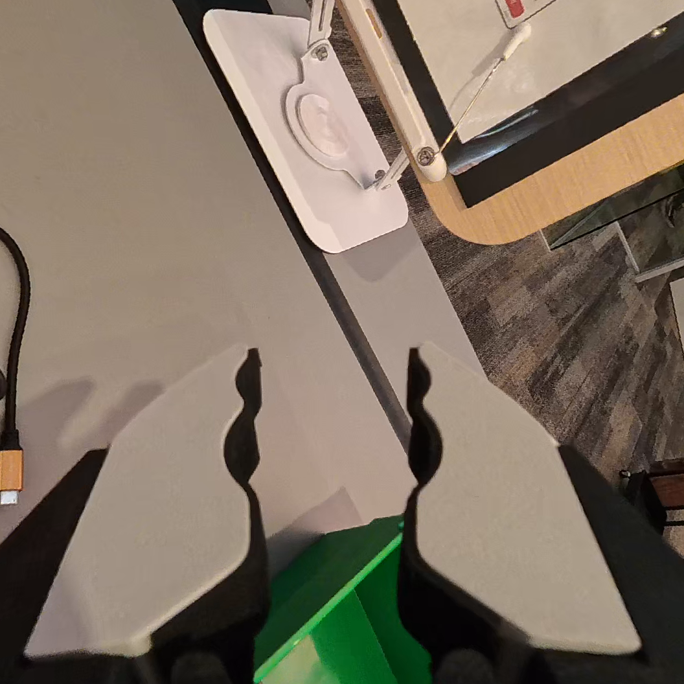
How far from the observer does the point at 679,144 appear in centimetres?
32.8

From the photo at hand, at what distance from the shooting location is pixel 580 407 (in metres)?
2.440

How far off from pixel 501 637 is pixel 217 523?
0.042 metres

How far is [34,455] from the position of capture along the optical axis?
10.66 inches

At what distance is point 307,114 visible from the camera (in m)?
0.494

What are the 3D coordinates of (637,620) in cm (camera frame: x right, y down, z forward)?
(3.7, 3.5, 6.3)

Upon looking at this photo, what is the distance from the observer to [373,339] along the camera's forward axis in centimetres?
48.3

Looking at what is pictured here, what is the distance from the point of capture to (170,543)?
2.88 inches

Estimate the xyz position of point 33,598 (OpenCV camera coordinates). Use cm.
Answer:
(-4.0, 3.4, 6.5)

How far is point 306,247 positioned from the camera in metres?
0.459

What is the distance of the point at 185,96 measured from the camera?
418 mm

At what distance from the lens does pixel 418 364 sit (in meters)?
0.119

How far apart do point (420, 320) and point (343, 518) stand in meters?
0.229

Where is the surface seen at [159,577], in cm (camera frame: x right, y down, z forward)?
(-2.5, 3.2, 6.8)
